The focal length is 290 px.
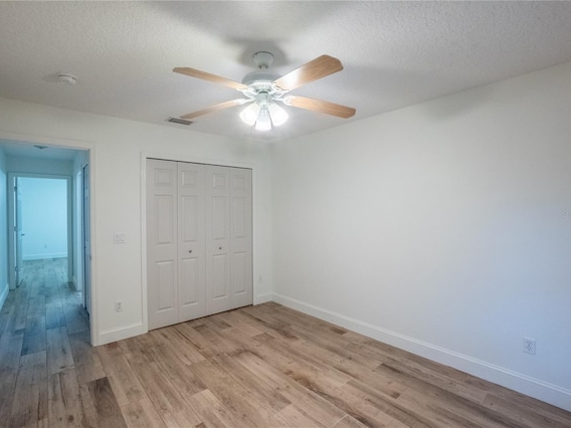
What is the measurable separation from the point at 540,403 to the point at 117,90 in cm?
405

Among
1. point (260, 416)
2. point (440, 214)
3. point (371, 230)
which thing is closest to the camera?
point (260, 416)

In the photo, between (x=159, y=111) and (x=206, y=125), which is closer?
(x=159, y=111)

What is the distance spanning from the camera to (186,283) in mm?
3690

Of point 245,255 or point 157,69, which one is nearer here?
point 157,69

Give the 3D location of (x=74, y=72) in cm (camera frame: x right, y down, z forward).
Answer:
(-153, -102, 207)

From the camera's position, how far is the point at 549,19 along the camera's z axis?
5.24ft

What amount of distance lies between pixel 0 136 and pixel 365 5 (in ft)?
10.2

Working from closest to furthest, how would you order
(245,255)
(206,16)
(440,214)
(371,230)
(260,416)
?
(206,16) < (260,416) < (440,214) < (371,230) < (245,255)

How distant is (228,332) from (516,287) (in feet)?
9.12

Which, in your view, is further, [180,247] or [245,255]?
[245,255]

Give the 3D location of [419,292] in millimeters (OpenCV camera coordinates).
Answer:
(1298, 766, 2887)

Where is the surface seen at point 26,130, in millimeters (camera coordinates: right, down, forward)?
(-2389, -774, 2626)

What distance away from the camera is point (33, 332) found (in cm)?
331

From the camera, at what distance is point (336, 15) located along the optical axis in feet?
5.03

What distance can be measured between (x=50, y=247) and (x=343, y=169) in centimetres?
927

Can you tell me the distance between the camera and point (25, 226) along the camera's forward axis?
806 cm

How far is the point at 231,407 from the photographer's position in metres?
2.08

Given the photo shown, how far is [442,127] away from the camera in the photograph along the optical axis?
2.71 meters

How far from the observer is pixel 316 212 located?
387 cm

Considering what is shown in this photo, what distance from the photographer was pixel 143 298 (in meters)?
3.31

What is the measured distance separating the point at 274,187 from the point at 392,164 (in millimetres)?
1906

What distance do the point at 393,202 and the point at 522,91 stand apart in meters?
1.32
